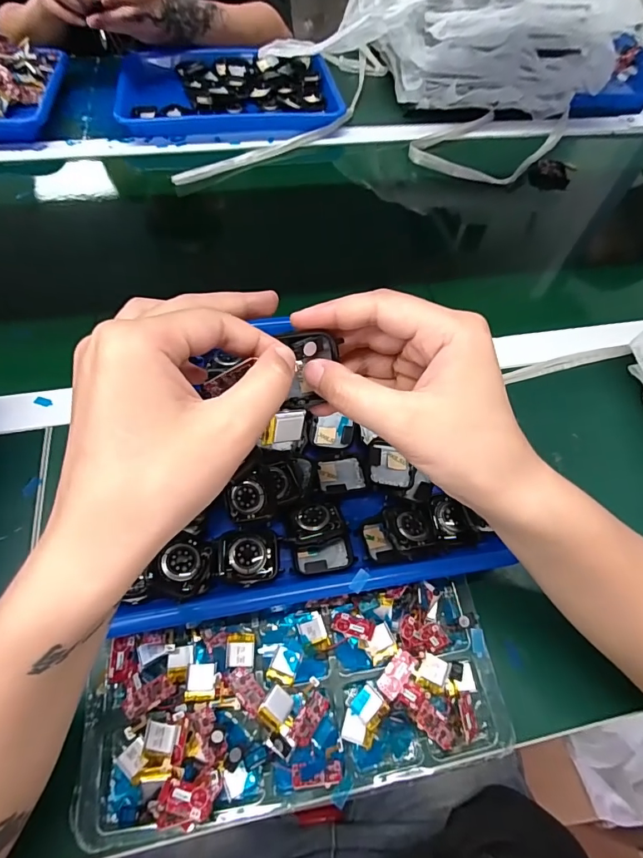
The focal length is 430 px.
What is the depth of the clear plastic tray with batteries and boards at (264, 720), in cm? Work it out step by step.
Opposite edges: (72, 797), (503, 700)
Actual size ≈ 28.1 cm
Apparent size = √((503 - 72)² + (797 - 700)²) = 442 px
Distance = focal length · actual size / apparent size = 430 · 28.1 / 442 = 27.3 cm
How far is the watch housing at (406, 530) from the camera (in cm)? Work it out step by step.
Opposite edges: (398, 503), (411, 552)
Actual size ≈ 3.6 cm
Apparent size = √((411 - 398)² + (552 - 503)²) = 51 px
Distance = focal length · actual size / apparent size = 430 · 3.6 / 51 = 30.4 cm
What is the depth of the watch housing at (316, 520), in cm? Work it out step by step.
Opposite edges: (287, 523), (345, 524)
Actual size ≈ 4.2 cm
Apparent size = √((345 - 287)² + (524 - 523)²) = 58 px
Distance = focal length · actual size / apparent size = 430 · 4.2 / 58 = 31.1 cm
